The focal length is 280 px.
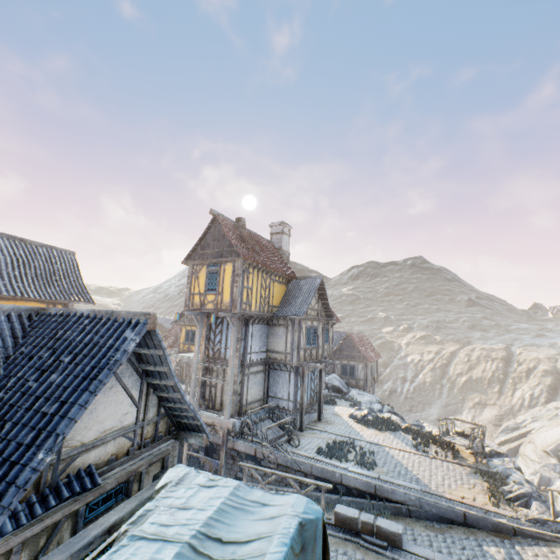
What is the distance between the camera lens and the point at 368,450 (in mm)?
14609

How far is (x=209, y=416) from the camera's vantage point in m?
16.1

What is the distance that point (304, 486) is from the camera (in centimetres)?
1337

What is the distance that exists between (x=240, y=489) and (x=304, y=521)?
4.72ft

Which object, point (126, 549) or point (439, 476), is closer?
point (126, 549)

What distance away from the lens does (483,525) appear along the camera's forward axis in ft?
32.7

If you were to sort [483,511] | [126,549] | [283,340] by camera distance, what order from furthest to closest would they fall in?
1. [283,340]
2. [483,511]
3. [126,549]

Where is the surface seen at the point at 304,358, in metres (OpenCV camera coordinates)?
(1.58, 5.14, 18.39)

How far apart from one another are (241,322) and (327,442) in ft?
26.9

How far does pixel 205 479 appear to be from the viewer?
581cm

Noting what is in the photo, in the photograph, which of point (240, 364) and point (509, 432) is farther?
point (509, 432)

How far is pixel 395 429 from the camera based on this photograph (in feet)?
59.8

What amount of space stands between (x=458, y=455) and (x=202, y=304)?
53.3 feet

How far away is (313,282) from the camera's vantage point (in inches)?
773

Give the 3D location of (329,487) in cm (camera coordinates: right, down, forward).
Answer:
(166, 697, 939)

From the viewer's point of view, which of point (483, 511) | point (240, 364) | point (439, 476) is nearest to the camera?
point (483, 511)

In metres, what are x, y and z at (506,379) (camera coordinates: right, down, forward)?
(40.06, 17.59, 49.59)

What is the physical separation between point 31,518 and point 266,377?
1539cm

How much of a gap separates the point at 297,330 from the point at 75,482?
14.0 metres

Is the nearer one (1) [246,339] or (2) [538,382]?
(1) [246,339]

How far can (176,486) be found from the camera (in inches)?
217

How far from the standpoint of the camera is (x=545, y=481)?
1097 inches

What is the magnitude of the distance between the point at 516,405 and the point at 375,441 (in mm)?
41584
